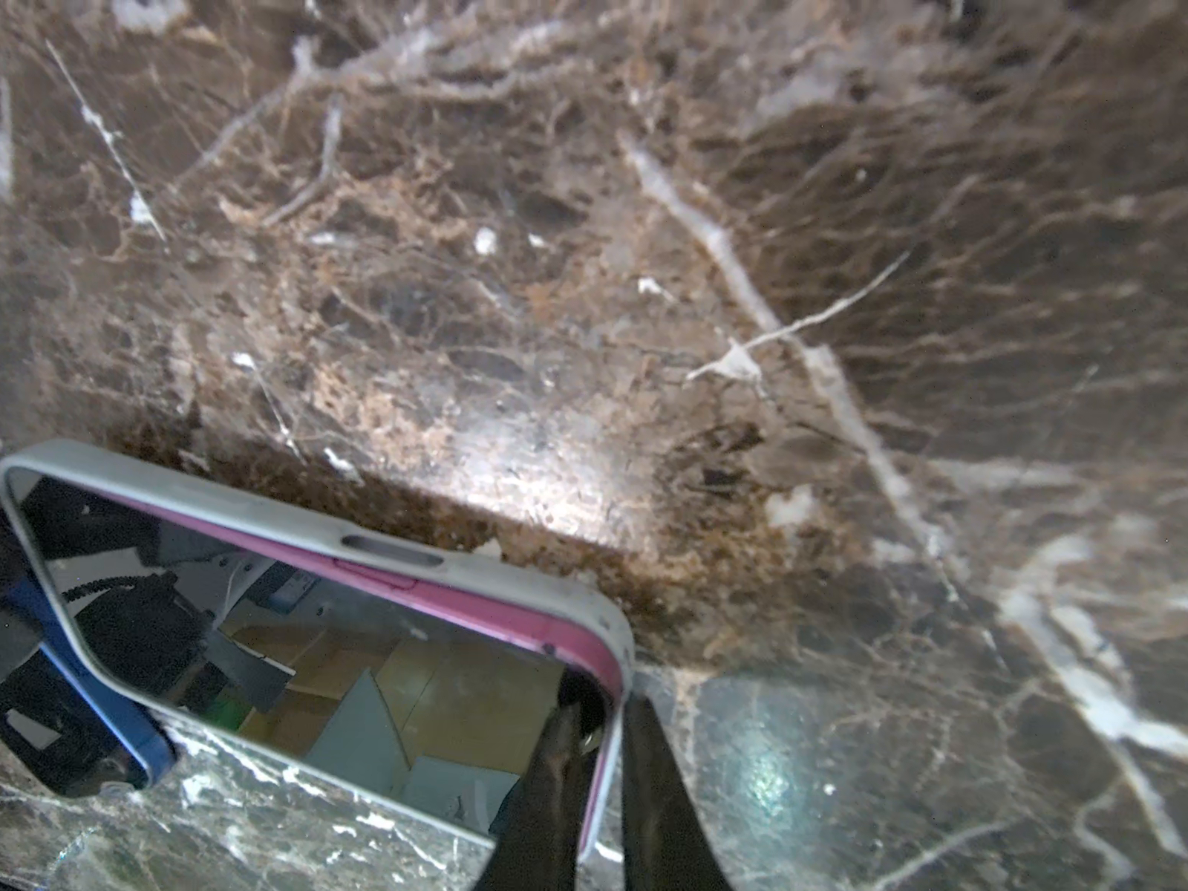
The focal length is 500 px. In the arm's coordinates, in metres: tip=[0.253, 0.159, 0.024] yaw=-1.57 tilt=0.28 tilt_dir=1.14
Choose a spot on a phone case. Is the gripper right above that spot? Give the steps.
Phone case: at (546, 614)
Spot straight below the gripper: (600, 715)
Offset right in the picture ≈ -0.011 m
Offset up in the picture ≈ 0.018 m
Picture right, in the arm's axes = (cos(yaw), sin(yaw)) = (cos(-1.57), sin(-1.57)) = (0.001, -1.000)
Picture up, in the arm's axes = (-sin(yaw), cos(yaw)) = (1.000, 0.001)
Move = offset right * picture right + offset up * picture up = -0.011 * (0.001, -1.000) + 0.018 * (1.000, 0.001) = (0.018, 0.011) m
Goal = tip + move = (0.253, 0.159) + (0.018, 0.011) = (0.271, 0.170) m
Distance to move = sqrt(0.018^2 + 0.011^2) = 0.021 m
Lined up (within 0.02 m)? 0.021 >= 0.02, so no
